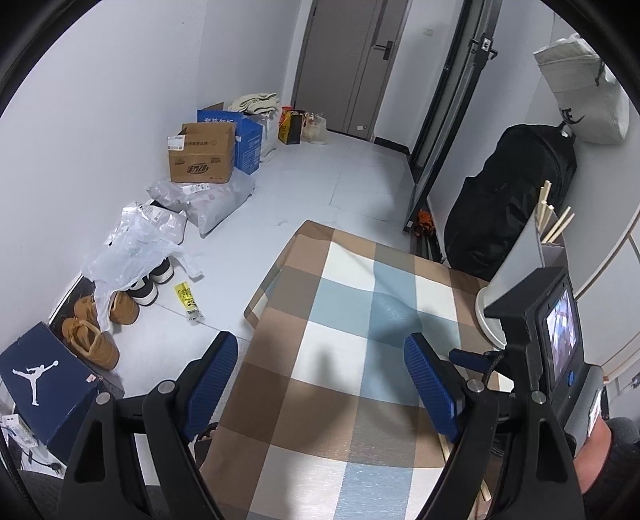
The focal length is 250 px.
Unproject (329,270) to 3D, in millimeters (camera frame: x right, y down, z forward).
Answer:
(12, -3, 298)

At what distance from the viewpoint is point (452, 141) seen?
0.771 metres

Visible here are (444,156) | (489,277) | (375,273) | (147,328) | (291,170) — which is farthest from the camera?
(291,170)

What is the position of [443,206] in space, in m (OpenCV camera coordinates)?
(0.627, -0.338, 1.100)

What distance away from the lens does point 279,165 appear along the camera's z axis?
1394 mm

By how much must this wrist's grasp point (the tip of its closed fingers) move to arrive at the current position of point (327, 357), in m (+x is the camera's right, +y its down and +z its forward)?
(0.008, 0.044, 0.091)

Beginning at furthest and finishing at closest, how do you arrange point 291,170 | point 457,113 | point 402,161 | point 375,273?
1. point 402,161
2. point 291,170
3. point 457,113
4. point 375,273

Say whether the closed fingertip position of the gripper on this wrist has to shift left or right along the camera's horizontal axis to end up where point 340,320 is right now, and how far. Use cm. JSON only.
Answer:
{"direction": "right", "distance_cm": 2.3}

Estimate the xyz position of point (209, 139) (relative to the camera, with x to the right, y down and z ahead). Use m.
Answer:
(-0.417, -0.510, 0.773)

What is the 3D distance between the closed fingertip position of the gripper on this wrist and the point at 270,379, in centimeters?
9.6

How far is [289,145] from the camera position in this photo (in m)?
1.656

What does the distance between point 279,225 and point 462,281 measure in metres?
0.799

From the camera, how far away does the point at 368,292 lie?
28.6 centimetres

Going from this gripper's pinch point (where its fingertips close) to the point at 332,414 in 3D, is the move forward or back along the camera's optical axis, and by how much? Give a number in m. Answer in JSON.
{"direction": "forward", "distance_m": 0.055}

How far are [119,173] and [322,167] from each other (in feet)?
3.890

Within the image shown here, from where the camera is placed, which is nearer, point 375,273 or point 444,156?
point 375,273

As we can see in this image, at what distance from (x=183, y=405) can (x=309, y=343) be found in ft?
0.562

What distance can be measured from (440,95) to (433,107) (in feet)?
0.437

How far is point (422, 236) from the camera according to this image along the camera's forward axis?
1.106 metres

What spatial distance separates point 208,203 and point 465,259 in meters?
0.869

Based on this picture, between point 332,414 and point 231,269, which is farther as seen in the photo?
point 231,269

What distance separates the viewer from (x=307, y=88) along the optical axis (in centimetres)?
190.3

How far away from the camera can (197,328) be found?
63.9 centimetres

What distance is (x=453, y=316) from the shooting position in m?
0.290

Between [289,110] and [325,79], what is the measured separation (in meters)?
0.741

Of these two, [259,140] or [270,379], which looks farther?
[259,140]

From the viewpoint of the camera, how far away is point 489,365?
183mm
